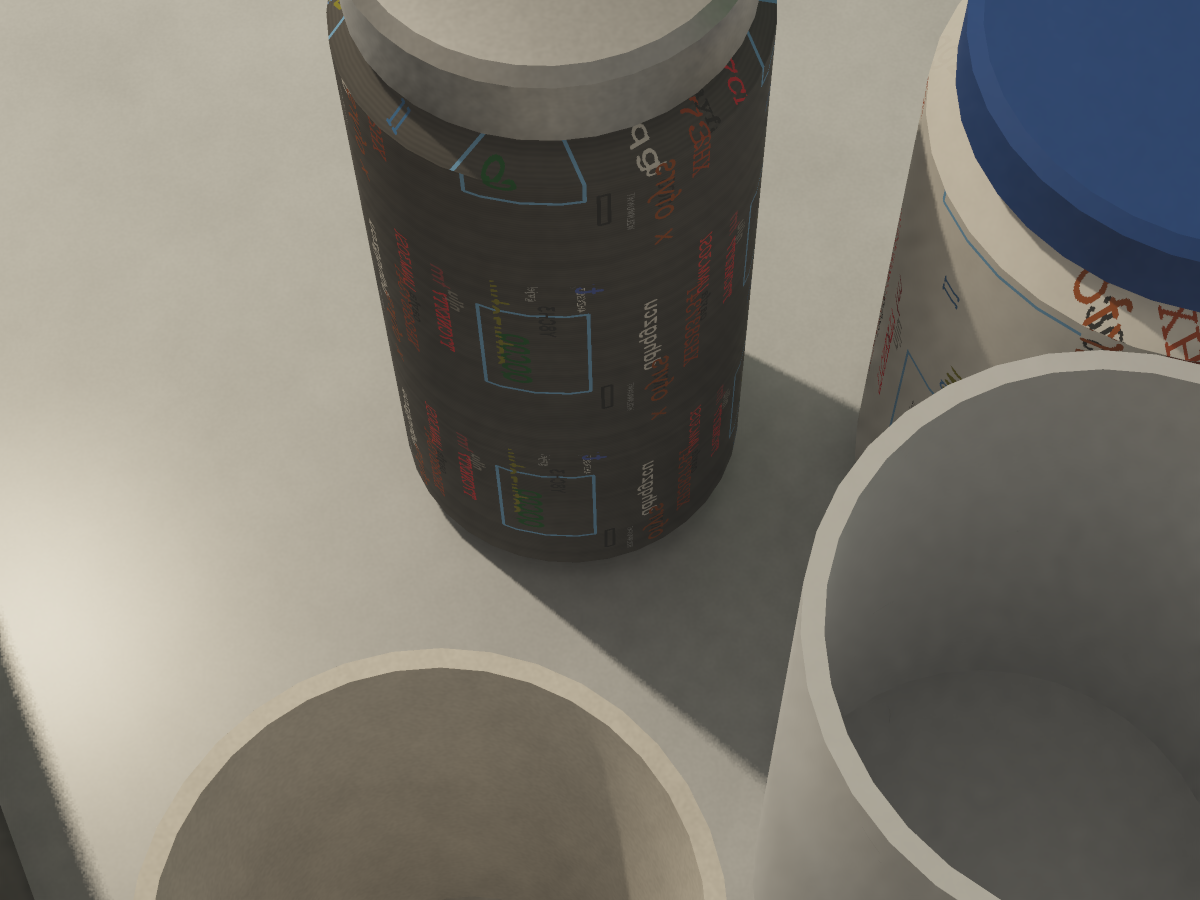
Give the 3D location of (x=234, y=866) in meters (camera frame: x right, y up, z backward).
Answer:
(-0.054, -0.061, -0.300)

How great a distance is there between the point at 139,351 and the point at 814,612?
0.643 feet

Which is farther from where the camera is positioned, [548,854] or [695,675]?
[695,675]

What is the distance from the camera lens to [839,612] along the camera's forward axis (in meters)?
0.306

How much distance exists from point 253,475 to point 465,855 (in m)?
0.095

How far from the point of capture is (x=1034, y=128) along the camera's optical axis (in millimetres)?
271

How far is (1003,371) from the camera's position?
27.6 cm

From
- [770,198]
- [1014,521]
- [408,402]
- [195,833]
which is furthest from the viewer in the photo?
[770,198]

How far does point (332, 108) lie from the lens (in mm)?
438

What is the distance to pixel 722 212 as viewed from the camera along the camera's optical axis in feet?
0.985

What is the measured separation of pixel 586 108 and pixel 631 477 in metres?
0.102

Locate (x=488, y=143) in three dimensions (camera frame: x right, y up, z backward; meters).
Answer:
(-0.015, 0.041, -0.274)

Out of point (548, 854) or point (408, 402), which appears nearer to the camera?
point (548, 854)

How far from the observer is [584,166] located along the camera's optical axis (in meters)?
0.274

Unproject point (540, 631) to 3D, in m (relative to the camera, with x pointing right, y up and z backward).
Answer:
(-0.011, -0.034, -0.380)

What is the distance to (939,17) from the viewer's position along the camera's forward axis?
44.7 cm

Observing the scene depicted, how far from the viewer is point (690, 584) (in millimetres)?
384

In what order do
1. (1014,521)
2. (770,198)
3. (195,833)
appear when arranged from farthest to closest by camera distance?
(770,198) > (1014,521) > (195,833)

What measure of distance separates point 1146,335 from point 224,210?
0.215 metres

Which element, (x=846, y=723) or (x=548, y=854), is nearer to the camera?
(x=548, y=854)

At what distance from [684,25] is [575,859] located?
137mm

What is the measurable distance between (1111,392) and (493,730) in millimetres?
102

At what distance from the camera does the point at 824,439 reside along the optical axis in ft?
1.307
